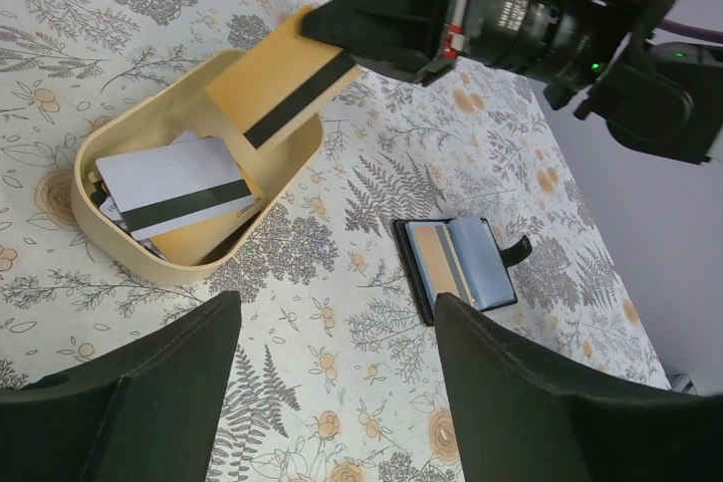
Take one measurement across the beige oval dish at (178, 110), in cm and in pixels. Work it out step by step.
Actual span ≈ 10.4 cm
Opposite edges: (127, 111), (257, 224)
Span in the image = √((257 - 127)² + (224 - 111)²) = 172 px
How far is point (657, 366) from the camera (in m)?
0.636
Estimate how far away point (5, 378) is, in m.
0.209
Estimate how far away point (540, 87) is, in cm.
77.1
